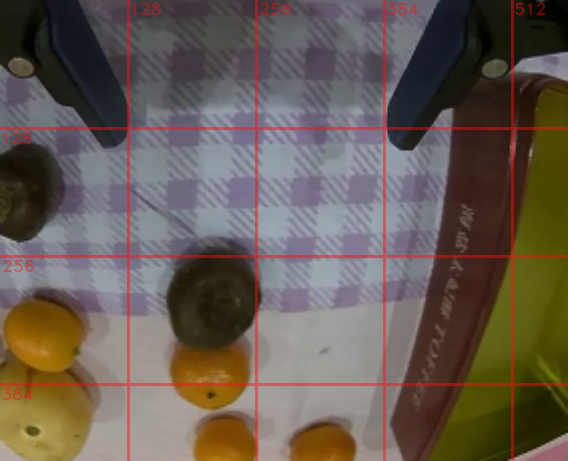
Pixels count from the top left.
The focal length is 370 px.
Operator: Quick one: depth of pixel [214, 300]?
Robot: The depth is 13.9 centimeters.
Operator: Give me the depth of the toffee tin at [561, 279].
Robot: Its depth is about 19.5 centimeters.
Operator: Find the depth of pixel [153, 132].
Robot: 13.6 centimeters from the camera.
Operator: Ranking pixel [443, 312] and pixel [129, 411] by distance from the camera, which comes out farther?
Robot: Pixel [129, 411] is more distant.
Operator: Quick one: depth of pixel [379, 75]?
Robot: About 13.9 centimeters.
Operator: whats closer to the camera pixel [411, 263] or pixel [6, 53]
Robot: The closer one is pixel [6, 53].
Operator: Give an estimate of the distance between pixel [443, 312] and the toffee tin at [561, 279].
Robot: 11.3 centimeters or so.
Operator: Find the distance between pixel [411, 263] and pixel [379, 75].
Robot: approx 9.0 centimeters
